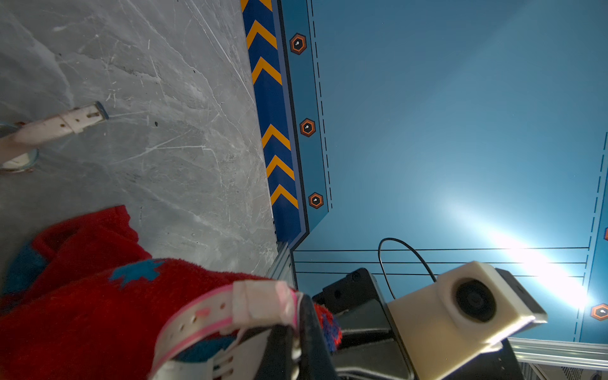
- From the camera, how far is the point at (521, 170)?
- Its depth is about 0.493 meters.
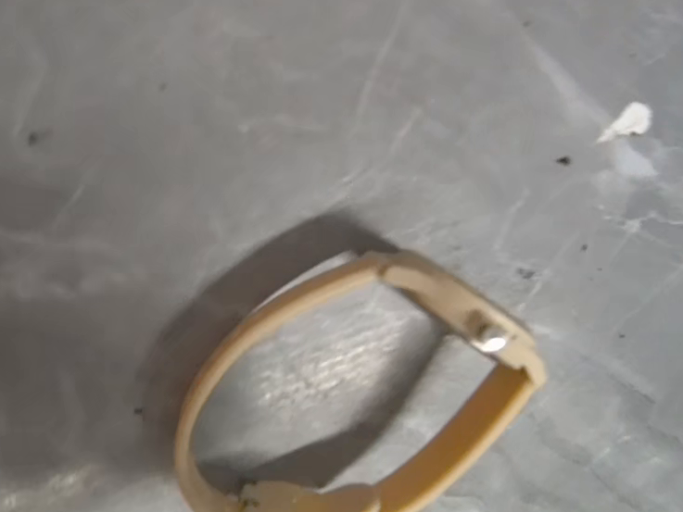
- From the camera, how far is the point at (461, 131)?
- Its depth is about 0.145 meters.
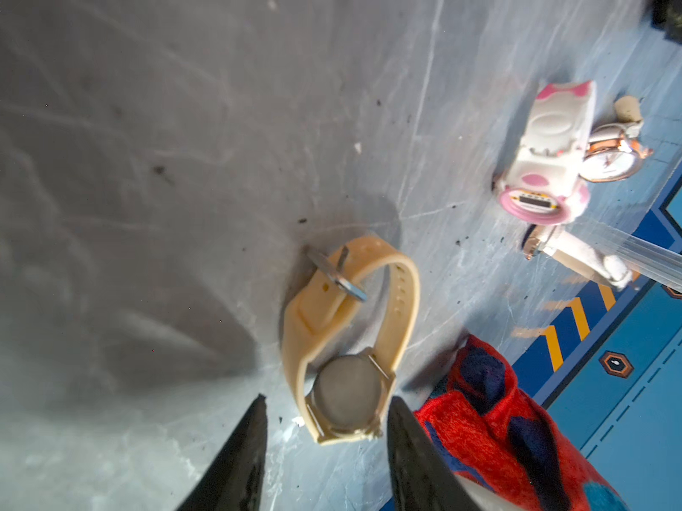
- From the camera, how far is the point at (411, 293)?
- Its depth is about 0.109 meters.
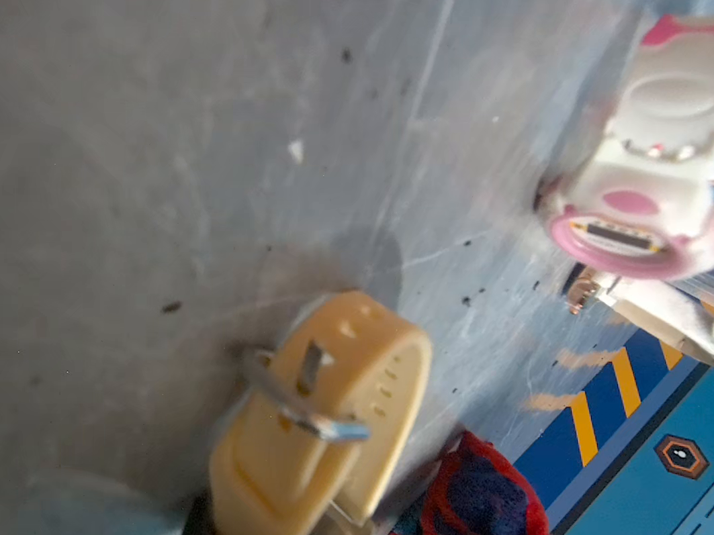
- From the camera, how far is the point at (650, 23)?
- Its depth is about 0.117 meters.
